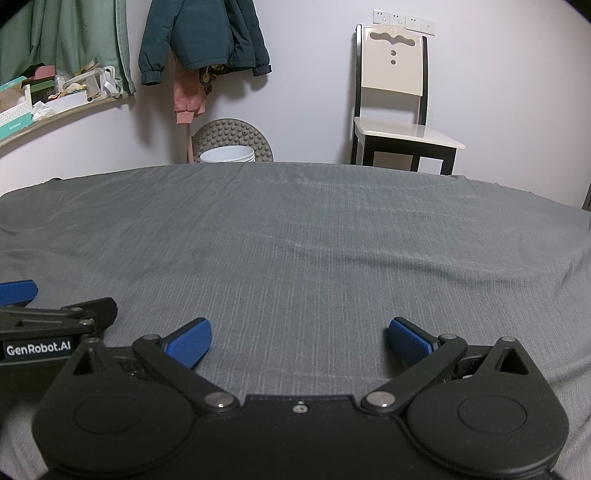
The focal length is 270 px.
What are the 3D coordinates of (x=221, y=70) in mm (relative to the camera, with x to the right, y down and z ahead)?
(-366, -847, 1014)

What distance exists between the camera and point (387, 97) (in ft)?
3.879

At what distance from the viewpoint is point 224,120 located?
1.296 metres

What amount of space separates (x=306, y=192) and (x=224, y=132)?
1220 mm

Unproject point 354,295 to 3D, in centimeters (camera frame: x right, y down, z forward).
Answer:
(4.0, 3.0, 20.2)

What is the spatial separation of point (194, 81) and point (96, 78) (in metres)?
0.458

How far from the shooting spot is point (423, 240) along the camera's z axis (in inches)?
10.34

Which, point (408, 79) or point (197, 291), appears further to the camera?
point (408, 79)

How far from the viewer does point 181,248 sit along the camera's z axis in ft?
0.801

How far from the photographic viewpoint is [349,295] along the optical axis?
0.202 meters

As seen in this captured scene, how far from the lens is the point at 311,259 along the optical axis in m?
0.236

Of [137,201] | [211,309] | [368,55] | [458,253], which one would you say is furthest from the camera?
[368,55]

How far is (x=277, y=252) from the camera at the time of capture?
24.3 centimetres

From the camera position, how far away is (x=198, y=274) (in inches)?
8.53

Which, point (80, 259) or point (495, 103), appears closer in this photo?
point (80, 259)

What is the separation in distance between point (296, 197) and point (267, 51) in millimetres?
1214

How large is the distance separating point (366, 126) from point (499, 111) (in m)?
1.037

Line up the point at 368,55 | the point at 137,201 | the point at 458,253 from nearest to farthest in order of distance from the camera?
the point at 458,253 < the point at 137,201 < the point at 368,55

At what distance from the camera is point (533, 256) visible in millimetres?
247

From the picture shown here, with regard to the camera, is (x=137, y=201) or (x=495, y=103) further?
(x=495, y=103)

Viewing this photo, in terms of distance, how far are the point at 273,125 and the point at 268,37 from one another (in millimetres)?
487

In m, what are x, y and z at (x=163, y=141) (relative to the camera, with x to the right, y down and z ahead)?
(-0.722, -0.596, 1.226)

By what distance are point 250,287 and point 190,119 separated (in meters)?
1.179
